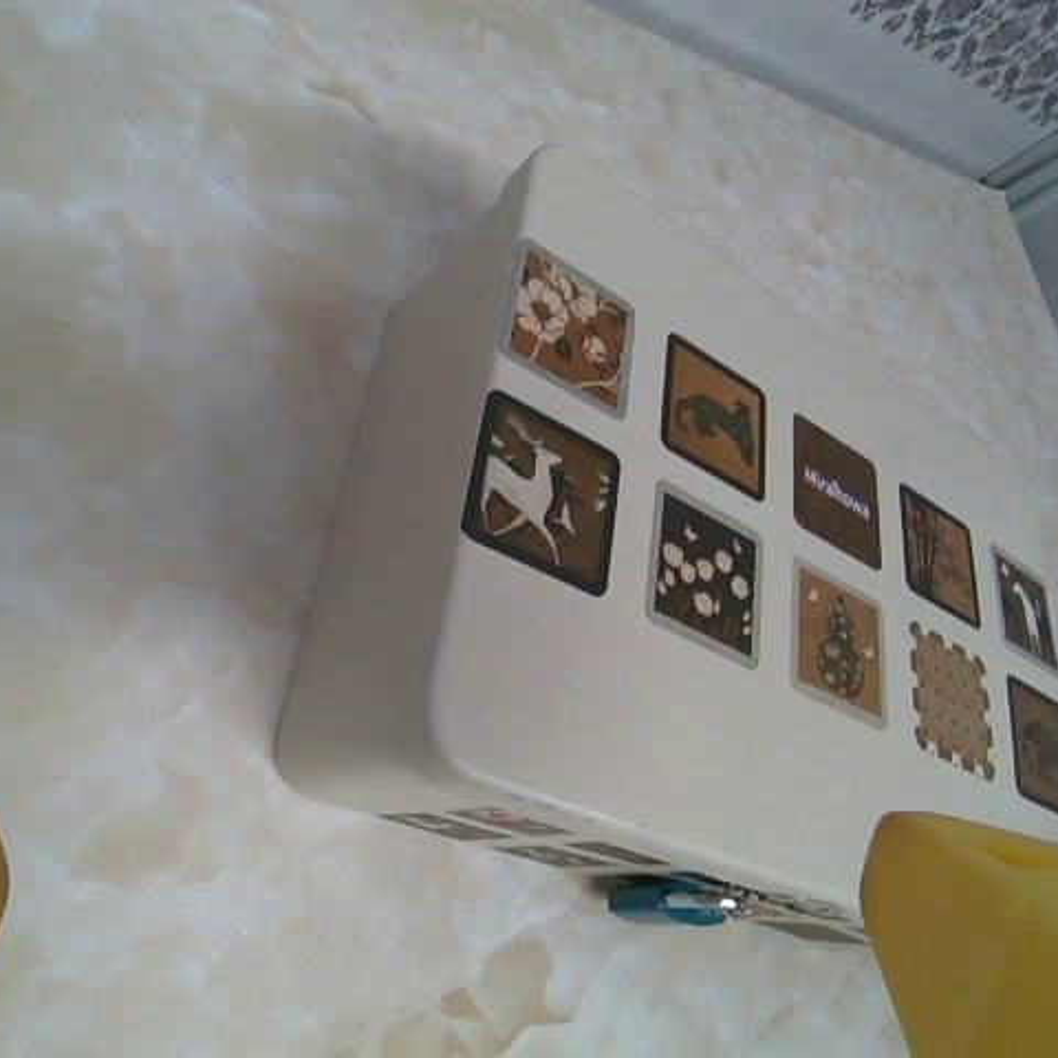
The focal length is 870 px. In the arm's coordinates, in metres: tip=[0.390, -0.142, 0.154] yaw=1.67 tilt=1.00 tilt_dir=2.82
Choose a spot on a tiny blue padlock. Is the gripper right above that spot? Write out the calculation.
Tiny blue padlock: pixel (673, 898)
Where the gripper would land: (110, 887)
Offset right in the image ≈ 0.145 m
Offset up in the image ≈ 0.001 m
Image right, in the arm's axes = (cos(yaw), sin(yaw)) = (cos(1.67), sin(1.67)) = (-0.099, 0.995)
Image up, in the arm's axes = (-sin(yaw), cos(yaw)) = (-0.995, -0.099)
Move = offset right × image right + offset up × image up = 0.145 × (-0.099, 0.995) + 0.001 × (-0.995, -0.099) = (-0.015, 0.144) m
New position = tip + move = (0.390, -0.142) + (-0.015, 0.144) = (0.375, 0.002) m
Length of the move = √((-0.015)² + 0.144²) = 0.145 m
Lined up (within 0.02 m)? 0.145 ≥ 0.02, so no
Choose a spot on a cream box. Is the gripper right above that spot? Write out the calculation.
Cream box: pixel (618, 662)
Where the gripper would land: (110, 887)
Offset right in the image ≈ 0.081 m
Offset up in the image ≈ 0.046 m
Image right, in the arm's axes = (cos(yaw), sin(yaw)) = (cos(1.67), sin(1.67)) = (-0.099, 0.995)
Image up, in the arm's axes = (-sin(yaw), cos(yaw)) = (-0.995, -0.099)
Move = offset right × image right + offset up × image up = 0.081 × (-0.099, 0.995) + 0.046 × (-0.995, -0.099) = (-0.054, 0.076) m
New position = tip + move = (0.390, -0.142) + (-0.054, 0.076) = (0.336, -0.066) m
Length of the move = √((-0.054)² + 0.076²) = 0.093 m
Lined up (within 0.02 m)? 0.093 ≥ 0.02, so no
